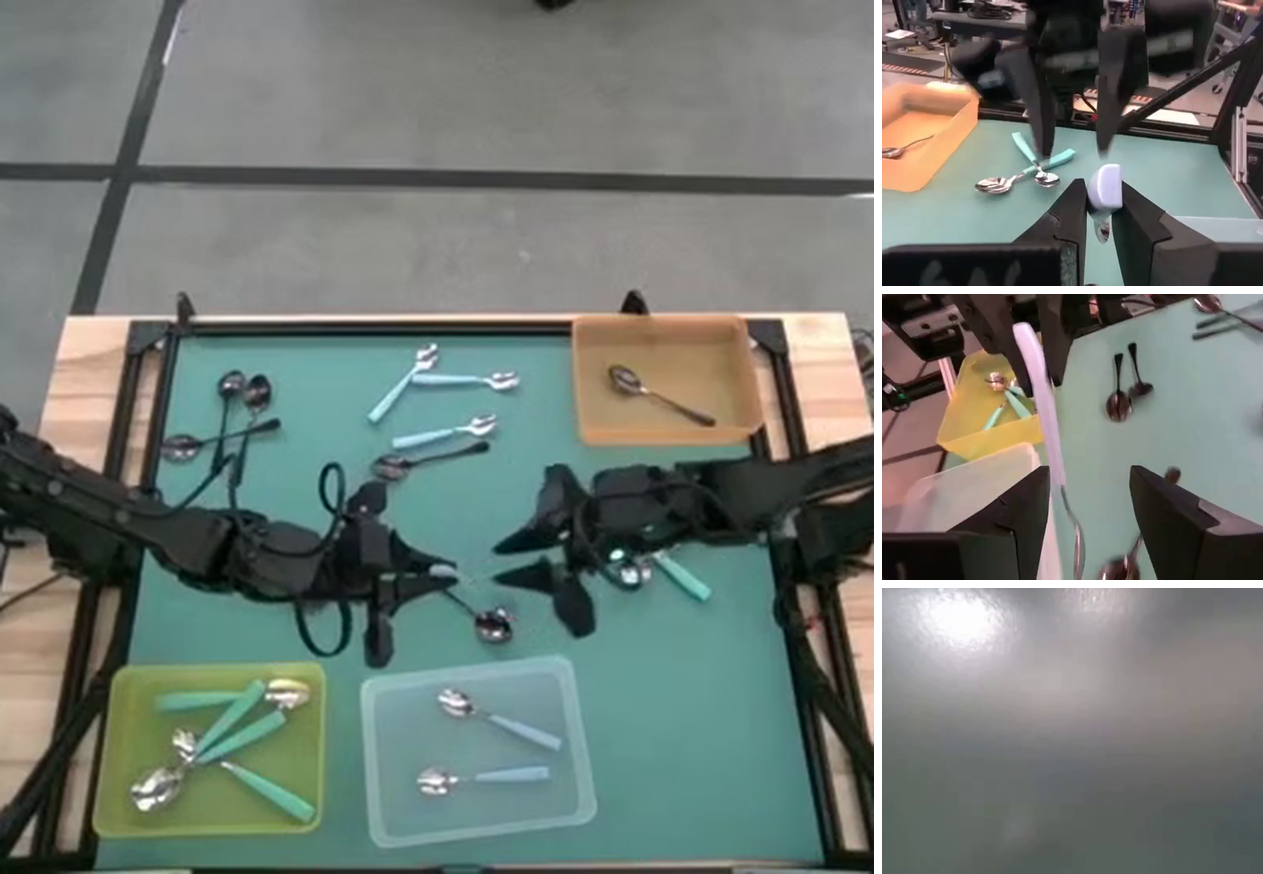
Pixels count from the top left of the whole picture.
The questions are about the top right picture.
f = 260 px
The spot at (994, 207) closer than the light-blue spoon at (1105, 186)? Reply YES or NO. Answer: NO
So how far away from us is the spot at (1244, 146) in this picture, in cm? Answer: The depth is 50.0cm.
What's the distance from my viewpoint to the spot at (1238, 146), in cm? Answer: Roughly 50.3cm from the viewpoint.
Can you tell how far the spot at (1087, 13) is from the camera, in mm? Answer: Depth: 179mm.
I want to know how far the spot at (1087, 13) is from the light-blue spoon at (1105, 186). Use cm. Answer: Straight line: 14.3cm.
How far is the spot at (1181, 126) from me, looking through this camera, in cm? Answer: It's 60.4cm away.
